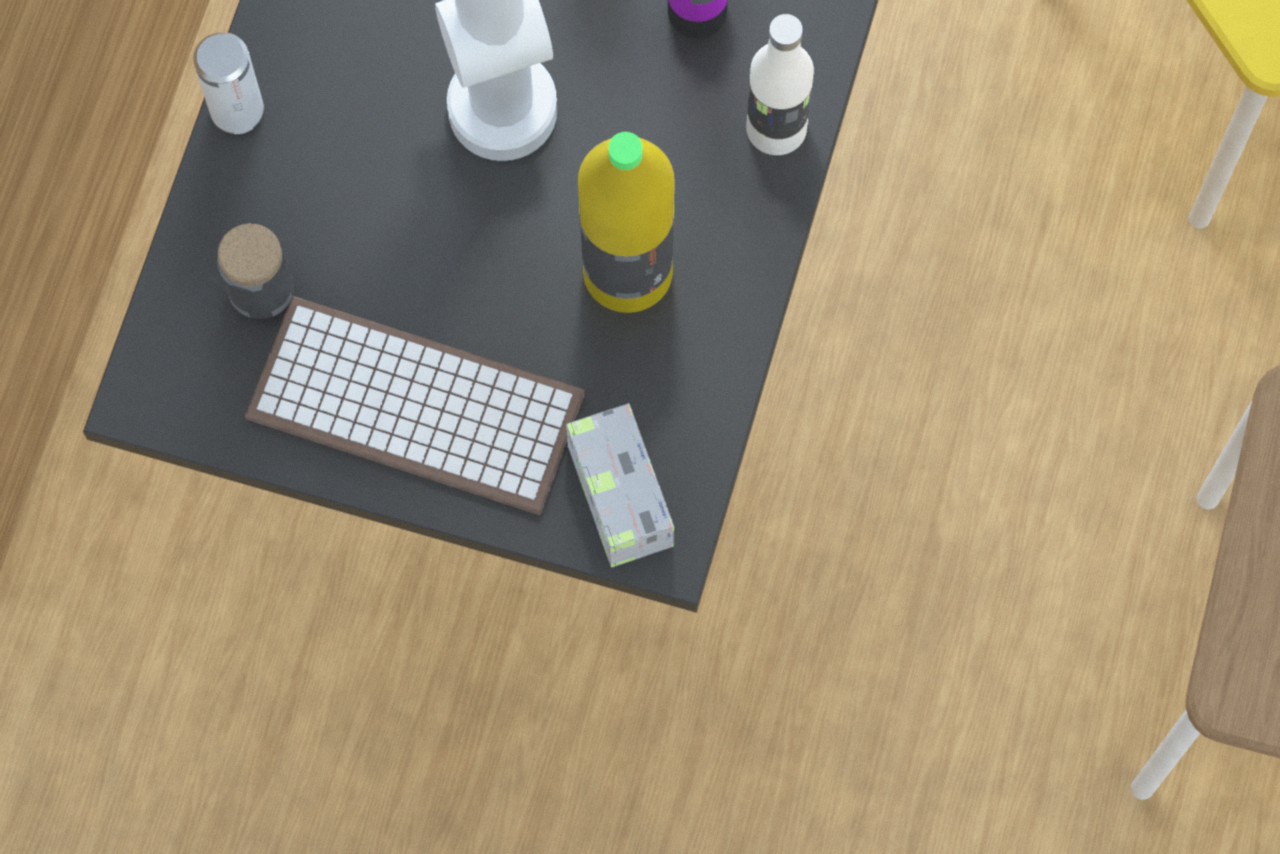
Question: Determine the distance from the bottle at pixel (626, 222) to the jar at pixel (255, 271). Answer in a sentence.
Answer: The distance is about 38 centimetres.

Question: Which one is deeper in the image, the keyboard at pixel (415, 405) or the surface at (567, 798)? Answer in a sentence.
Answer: The surface at (567, 798) is farther.

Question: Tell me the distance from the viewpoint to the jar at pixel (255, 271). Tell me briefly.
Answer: 301 centimetres, roughly.

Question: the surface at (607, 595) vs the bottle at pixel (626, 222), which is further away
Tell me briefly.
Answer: The surface at (607, 595), I'd say.

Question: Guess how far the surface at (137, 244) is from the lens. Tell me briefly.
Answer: Maybe 409 centimetres.

